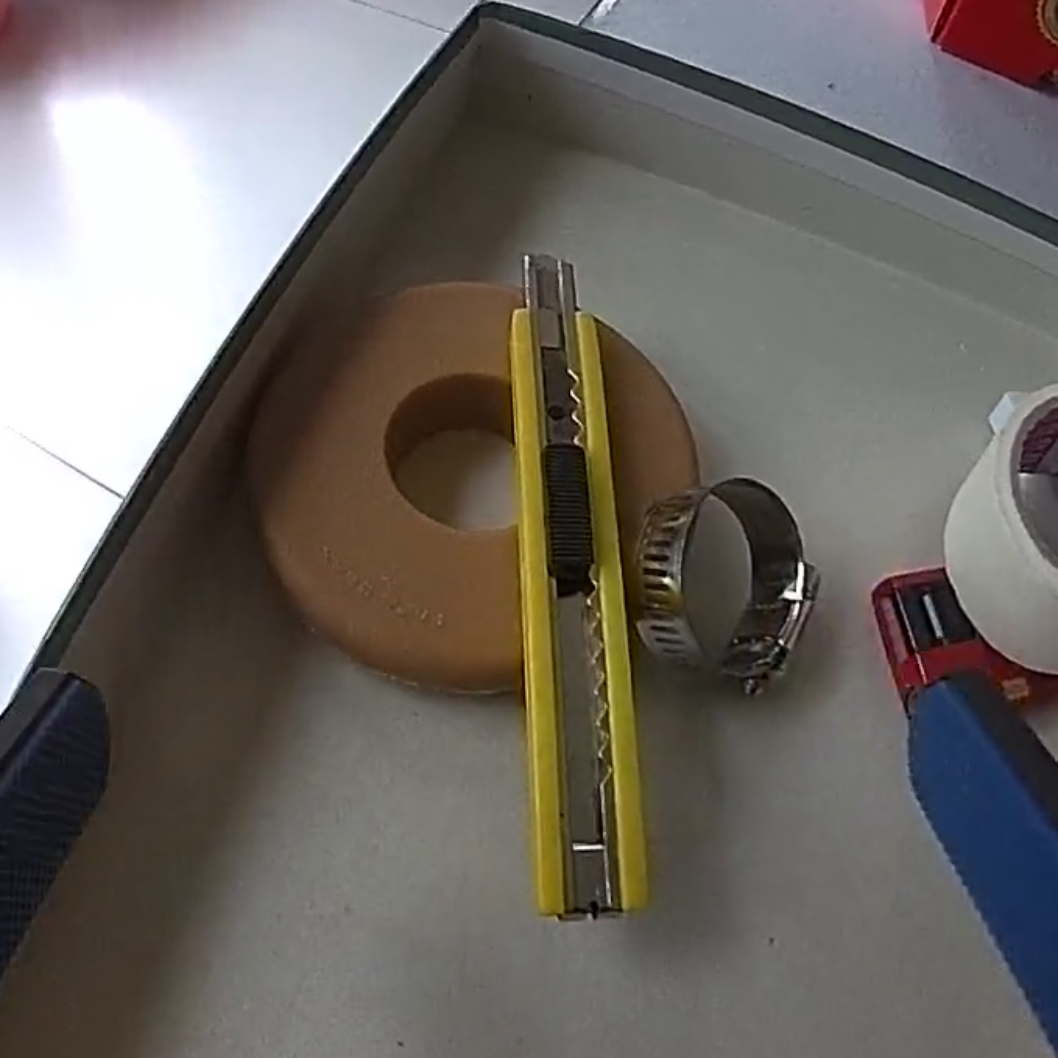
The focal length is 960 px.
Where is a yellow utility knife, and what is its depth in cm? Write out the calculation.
Location: (578, 667)
Edges: (521, 588), (622, 582)
Apparent span = sqrt((622 - 521)**2 + (588 - 582)**2) = 101 px
True span ~ 1.7 cm
Depth = focal length * true span / apparent span = 960 * 1.7 / 101 = 16.2 cm
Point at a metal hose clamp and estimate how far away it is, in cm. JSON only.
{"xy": [768, 625], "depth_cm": 17.0}
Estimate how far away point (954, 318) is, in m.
0.239
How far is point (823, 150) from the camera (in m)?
0.228
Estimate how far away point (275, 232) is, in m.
0.949
